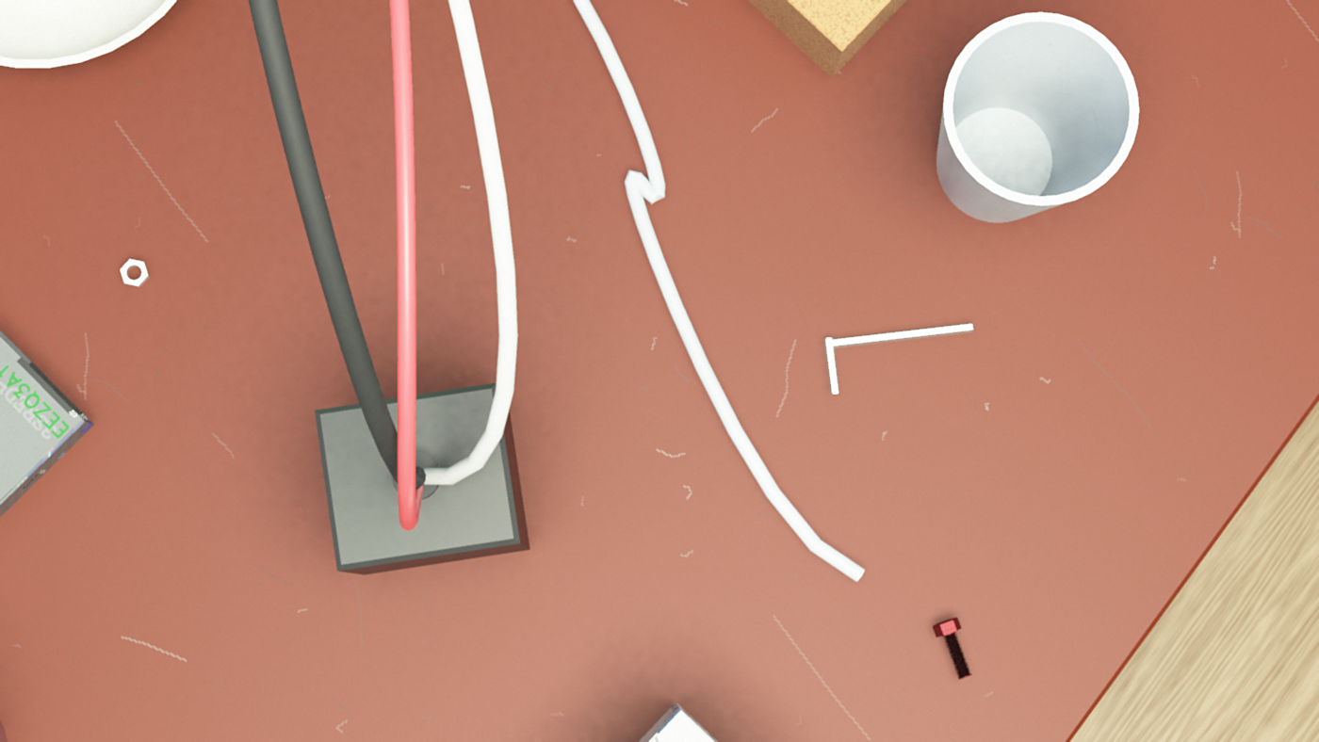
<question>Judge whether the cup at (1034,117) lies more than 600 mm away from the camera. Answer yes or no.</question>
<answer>yes</answer>
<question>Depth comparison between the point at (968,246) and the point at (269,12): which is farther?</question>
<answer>point at (968,246)</answer>
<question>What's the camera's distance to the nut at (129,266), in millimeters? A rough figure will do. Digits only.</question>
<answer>1059</answer>
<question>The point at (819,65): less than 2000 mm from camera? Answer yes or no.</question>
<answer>yes</answer>
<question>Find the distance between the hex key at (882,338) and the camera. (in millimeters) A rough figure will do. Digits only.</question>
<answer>1060</answer>
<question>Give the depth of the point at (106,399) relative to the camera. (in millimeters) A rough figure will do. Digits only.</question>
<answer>1058</answer>
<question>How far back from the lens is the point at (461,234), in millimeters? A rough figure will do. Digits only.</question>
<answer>1066</answer>
